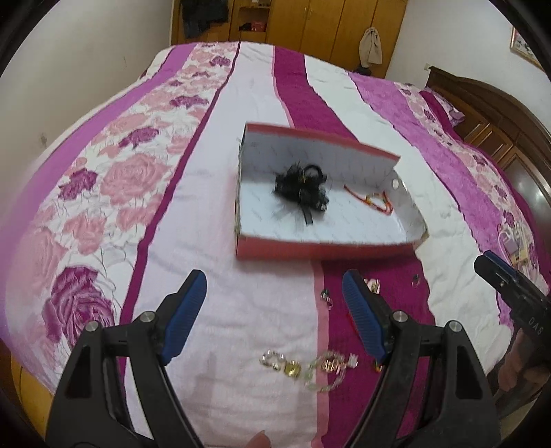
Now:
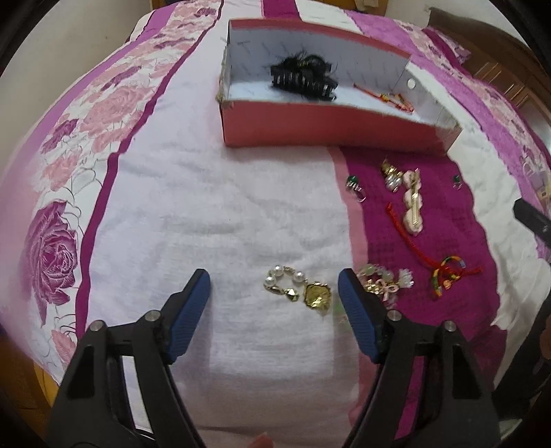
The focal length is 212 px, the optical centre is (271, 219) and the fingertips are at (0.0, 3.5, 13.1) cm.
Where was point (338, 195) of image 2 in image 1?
[313, 303]
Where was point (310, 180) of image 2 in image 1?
[295, 291]
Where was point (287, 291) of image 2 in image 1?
[273, 365]
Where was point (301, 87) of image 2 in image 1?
[298, 198]
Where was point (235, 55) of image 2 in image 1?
[247, 155]
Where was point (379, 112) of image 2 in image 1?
[354, 245]
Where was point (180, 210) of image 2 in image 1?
[205, 308]
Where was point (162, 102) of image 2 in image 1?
[180, 190]
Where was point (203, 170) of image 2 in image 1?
[220, 278]
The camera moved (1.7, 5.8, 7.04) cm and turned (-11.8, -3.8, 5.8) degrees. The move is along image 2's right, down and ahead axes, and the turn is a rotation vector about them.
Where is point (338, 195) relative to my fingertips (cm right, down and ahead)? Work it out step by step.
Match in image 1: (313, 303)
Lens distortion: too large to triangulate
Depth by eye: about 15.2 cm
Right of the camera: about 5.0 cm
Down from the camera: about -1.8 cm
From the fingertips = (right, down, depth) - fingertips = (5.0, -1.8, 15.2) - (0.0, 3.5, 13.1) = (5.0, -5.3, 2.1) cm
Between the fingers? no
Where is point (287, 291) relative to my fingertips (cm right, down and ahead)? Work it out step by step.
Match in image 1: (273, 365)
Lens distortion: too large to triangulate
Depth by eye: about 12.2 cm
Right of the camera: about 0.9 cm
Down from the camera: about 4.3 cm
From the fingertips = (right, down, depth) - fingertips = (0.9, 4.3, 12.2) - (0.0, 3.5, 13.1) = (0.9, 0.8, -0.9) cm
Between the fingers? yes
